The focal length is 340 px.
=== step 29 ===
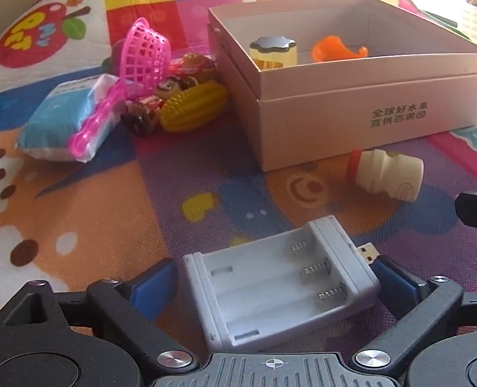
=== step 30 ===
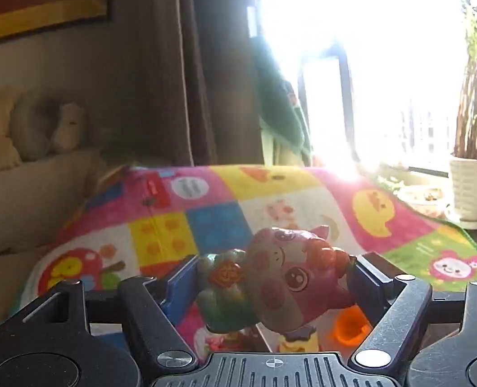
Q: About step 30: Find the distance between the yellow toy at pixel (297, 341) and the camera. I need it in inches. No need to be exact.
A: 13 inches
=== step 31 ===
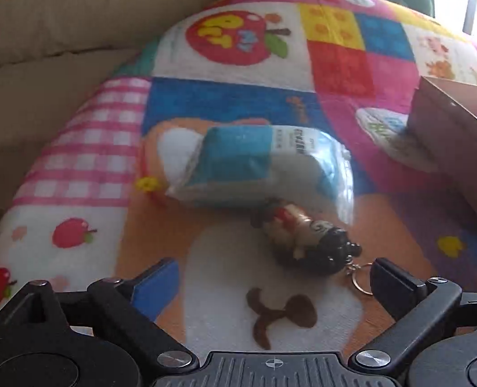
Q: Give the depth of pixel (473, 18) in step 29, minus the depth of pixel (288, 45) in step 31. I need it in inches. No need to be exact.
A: 30 inches
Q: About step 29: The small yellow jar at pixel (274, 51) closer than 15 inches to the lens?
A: Yes
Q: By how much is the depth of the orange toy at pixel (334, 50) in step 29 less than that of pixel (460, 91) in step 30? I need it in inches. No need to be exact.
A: 47 inches
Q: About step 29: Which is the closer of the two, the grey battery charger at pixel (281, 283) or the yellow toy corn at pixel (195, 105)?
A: The grey battery charger
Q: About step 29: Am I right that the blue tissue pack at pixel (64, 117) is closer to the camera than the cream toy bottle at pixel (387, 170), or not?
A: No
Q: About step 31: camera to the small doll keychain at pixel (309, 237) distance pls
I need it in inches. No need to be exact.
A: 7 inches
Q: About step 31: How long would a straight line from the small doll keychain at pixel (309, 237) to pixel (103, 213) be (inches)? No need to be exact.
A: 6 inches
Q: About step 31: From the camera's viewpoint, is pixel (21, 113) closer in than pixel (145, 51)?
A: No
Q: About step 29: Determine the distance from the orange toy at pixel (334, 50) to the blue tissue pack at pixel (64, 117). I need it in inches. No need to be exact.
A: 10 inches
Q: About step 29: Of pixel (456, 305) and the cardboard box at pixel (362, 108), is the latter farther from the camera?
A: Yes
